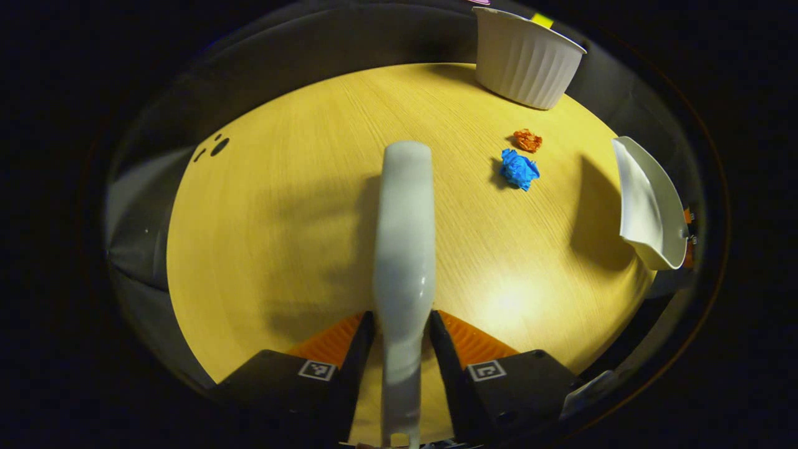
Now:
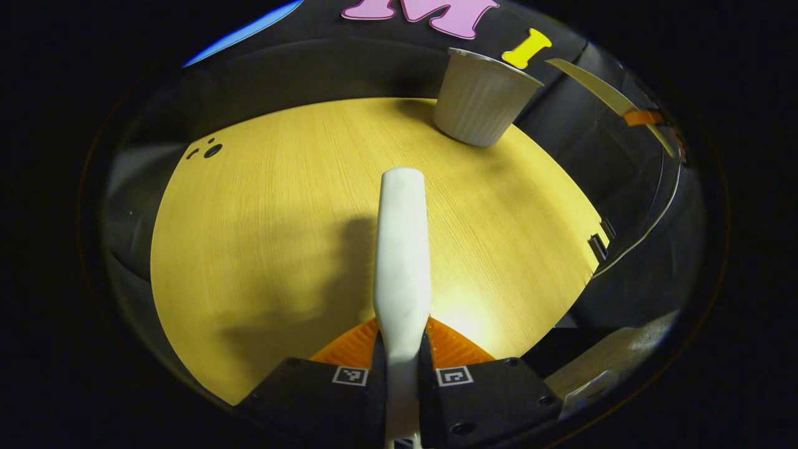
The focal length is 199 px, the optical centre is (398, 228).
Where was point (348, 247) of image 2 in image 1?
hidden
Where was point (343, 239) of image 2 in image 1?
hidden
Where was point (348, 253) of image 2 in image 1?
hidden
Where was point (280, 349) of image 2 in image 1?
hidden
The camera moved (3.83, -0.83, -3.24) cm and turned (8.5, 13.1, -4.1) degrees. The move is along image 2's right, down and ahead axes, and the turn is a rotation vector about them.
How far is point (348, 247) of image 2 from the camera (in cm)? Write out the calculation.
Same point in image 1: hidden, so can't triangulate
Depth by eye ≈ 22.5 cm
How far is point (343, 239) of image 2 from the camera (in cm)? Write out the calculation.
Same point in image 1: hidden, so can't triangulate
Depth by eye ≈ 22.8 cm
